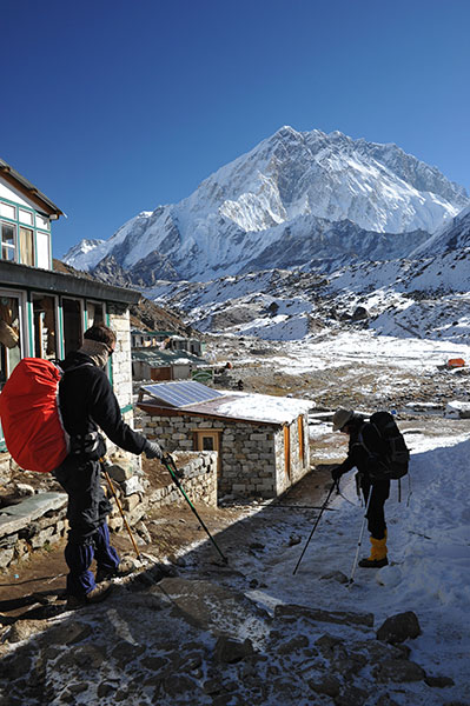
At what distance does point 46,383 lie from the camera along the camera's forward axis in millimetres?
3840

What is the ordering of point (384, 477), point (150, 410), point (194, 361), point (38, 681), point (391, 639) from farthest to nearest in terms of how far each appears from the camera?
point (194, 361) > point (150, 410) > point (384, 477) > point (391, 639) > point (38, 681)

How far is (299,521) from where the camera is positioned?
1106 cm

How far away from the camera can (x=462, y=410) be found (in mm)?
30500

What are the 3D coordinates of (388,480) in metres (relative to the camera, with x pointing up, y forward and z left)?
(-1.61, 5.78, -1.93)

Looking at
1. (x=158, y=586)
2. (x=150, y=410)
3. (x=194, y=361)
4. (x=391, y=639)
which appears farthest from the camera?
(x=194, y=361)

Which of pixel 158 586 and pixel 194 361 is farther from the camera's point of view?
pixel 194 361

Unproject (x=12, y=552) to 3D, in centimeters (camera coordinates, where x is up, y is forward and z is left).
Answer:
(-215, 494, 240)

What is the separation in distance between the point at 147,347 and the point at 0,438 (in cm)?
4220

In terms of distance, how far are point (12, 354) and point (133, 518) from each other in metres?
3.58

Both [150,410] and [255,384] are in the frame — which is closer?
[150,410]

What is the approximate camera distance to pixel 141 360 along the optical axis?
3903cm

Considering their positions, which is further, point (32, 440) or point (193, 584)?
point (193, 584)

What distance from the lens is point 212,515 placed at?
9.80 metres

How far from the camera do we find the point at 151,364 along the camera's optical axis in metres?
39.6

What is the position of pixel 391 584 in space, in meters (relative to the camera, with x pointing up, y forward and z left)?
(-2.61, 5.17, -1.76)

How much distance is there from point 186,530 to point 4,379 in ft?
13.6

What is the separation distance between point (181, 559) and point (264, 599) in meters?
2.16

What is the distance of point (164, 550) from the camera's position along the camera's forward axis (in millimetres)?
6664

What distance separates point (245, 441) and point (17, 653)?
11296 millimetres

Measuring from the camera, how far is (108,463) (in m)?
8.02

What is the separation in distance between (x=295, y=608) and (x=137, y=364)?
36.5 metres

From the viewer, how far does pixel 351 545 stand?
7707 millimetres
